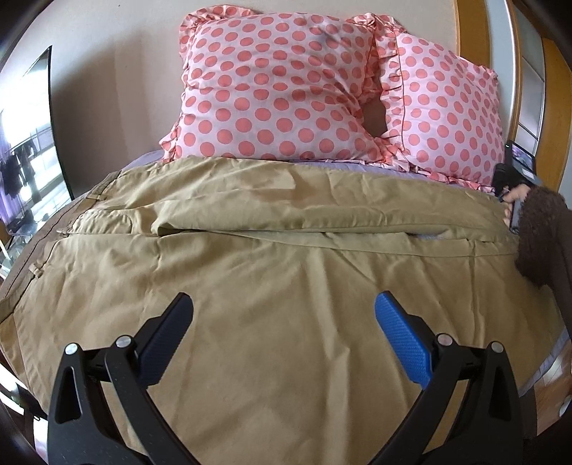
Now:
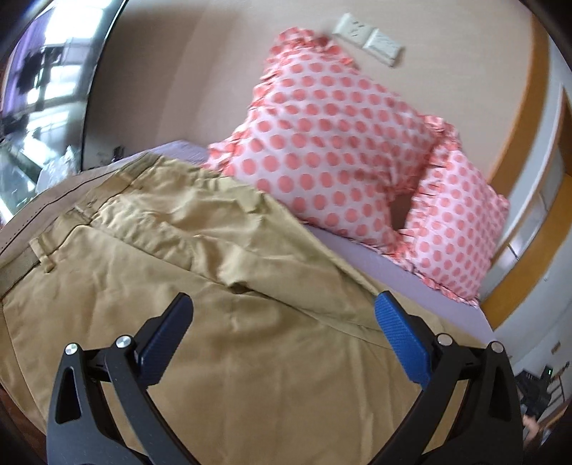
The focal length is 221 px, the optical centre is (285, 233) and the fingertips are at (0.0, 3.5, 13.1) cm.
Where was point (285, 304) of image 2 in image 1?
[212, 232]
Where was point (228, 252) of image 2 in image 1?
[160, 208]
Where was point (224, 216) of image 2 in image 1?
[170, 186]
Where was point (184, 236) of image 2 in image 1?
[126, 212]
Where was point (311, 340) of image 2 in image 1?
[249, 263]
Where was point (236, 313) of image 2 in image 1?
[162, 253]
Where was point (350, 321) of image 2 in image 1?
[303, 228]
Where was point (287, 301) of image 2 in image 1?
[212, 228]
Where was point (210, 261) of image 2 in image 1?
[144, 221]
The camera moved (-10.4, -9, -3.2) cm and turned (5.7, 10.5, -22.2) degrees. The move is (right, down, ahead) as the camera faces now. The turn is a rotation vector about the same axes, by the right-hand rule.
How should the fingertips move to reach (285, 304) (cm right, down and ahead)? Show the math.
Match in image 1: (212, 232)
Lens distortion: small
With the camera's turn undone = (212, 232) rotated by (-5.7, -10.5, 22.2) degrees = (167, 216)
Shift in x = 167 − 285 = -118 px
Pixels from centre = 167 − 285 = -118 px
Depth = (focal length × move right − pixels from centre × move ahead) / shift = (221 × (-10.4) − (-118) × (-3.2)) / (-118) = (-2298.4 − 377.6) / (-118) = -2676 / (-118) = 22.7 cm
Right of the camera ≈ 0.0 cm
Down from the camera ≈ 7.5 cm
Offset = (right, down, depth) − fingertips = (0.0, 7.5, 22.7) − (0.0, 3.5, 13.1) = (0.0, 4.0, 9.6) cm
Between the fingers? no
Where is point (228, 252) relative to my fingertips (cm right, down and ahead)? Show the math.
Match in image 1: (160, 208)
Lens distortion: too large to triangulate
Estimated depth ≈ 23.7 cm
Right of the camera ≈ -6.3 cm
Down from the camera ≈ 2.0 cm
Offset = (right, down, depth) − fingertips = (-6.3, 2.0, 23.7) − (0.0, 3.5, 13.1) = (-6.3, -1.5, 10.6) cm
Between the fingers? no
